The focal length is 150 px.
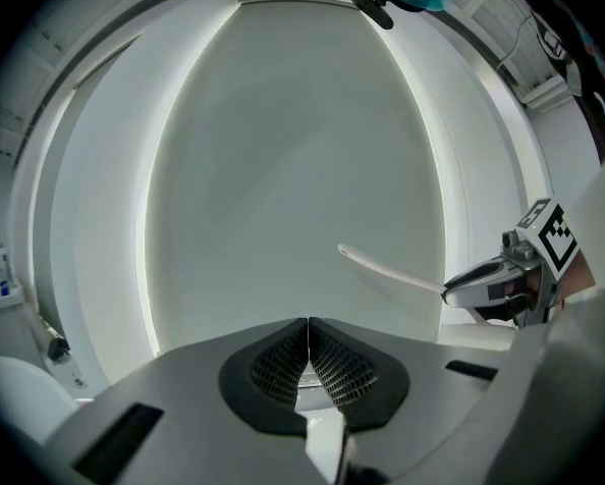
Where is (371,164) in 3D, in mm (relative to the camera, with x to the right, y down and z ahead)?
(155, -179, 310)

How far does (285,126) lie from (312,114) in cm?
7.3

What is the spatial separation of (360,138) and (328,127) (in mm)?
78

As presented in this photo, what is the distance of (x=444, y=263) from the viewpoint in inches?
12.87

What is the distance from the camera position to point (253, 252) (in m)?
0.30

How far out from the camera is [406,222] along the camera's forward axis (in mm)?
317

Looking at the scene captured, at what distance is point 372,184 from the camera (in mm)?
311

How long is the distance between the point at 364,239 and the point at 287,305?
0.689 ft

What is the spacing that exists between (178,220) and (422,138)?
26.25 inches

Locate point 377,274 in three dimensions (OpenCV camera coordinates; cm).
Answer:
(16.4, 7.1, 31.3)

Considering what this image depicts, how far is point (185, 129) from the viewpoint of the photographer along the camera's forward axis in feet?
0.94

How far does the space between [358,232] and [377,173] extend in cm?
14.7

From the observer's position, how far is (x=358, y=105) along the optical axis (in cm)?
30.9

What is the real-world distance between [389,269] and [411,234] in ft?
0.34

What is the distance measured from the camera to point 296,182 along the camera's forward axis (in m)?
0.30

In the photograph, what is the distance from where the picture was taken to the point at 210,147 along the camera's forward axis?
11.42 inches

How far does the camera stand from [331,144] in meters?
0.30

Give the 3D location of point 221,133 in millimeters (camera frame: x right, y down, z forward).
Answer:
(-188, -250, 291)
